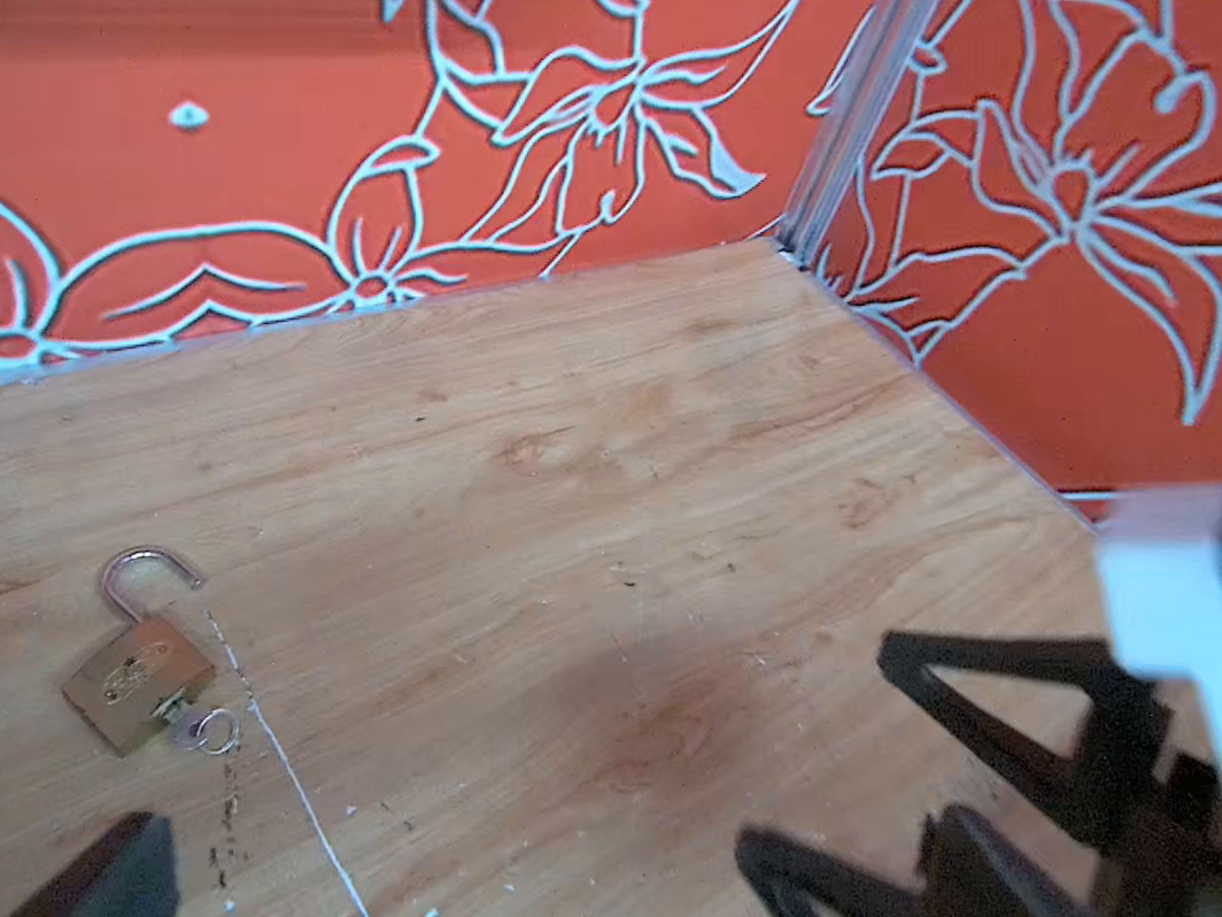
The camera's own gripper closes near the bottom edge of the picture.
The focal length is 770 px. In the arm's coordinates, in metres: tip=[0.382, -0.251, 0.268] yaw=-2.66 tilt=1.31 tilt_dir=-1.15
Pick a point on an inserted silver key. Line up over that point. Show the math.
Inserted silver key: at (201, 731)
Spot straight below the gripper: below the image
Error right in the image ≈ -0.100 m
Error up in the image ≈ 0.131 m
Image right, in the arm's axes = (cos(yaw), sin(yaw)) = (cos(-2.66), sin(-2.66)) = (-0.886, -0.463)
Image up, in the arm's axes = (-sin(yaw), cos(yaw)) = (0.463, -0.886)
Move = error right × image right + error up × image up = -0.100 × (-0.886, -0.463) + 0.131 × (0.463, -0.886) = (0.149, -0.070) m
Target = tip + move = (0.382, -0.251) + (0.149, -0.070) = (0.531, -0.321) m
Distance to move = √(0.149² + (-0.070)²) = 0.165 m
Lined up already (within 0.02 m)? 0.165 ≥ 0.02, so no
